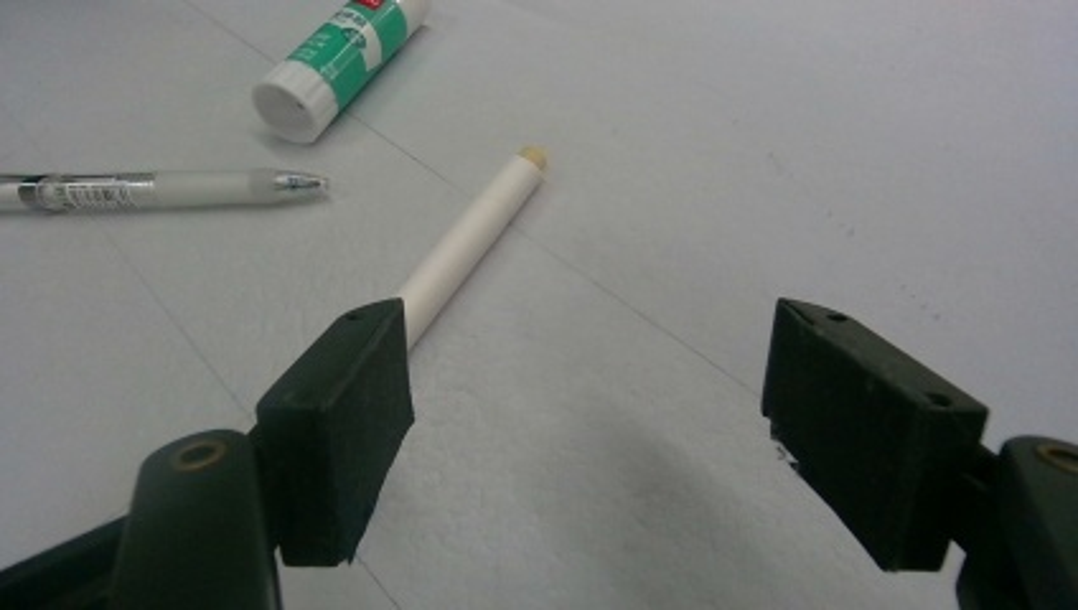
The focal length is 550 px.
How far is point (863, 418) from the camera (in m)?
0.07
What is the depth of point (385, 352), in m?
0.09
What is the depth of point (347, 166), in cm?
19.6
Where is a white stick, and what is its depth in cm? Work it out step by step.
Location: (471, 235)
Opposite edges: (450, 229), (484, 256)
Span in the image = √((484 - 450)² + (256 - 229)²) = 43 px
Real span ≈ 1.2 cm
Distance from the camera = focal length × real span / span in the image = 550 × 1.2 / 43 = 15.3 cm
